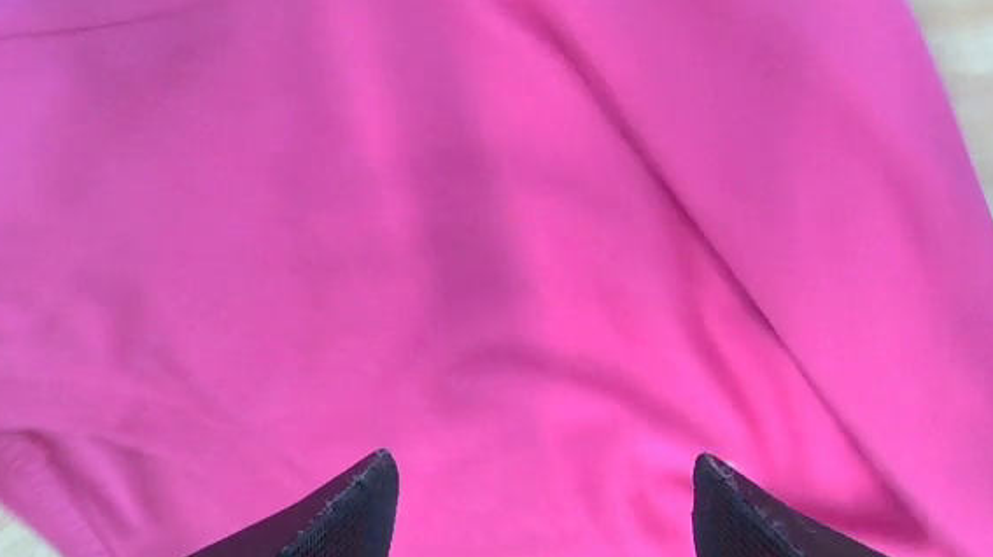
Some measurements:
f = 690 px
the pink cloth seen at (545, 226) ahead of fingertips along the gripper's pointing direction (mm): 100
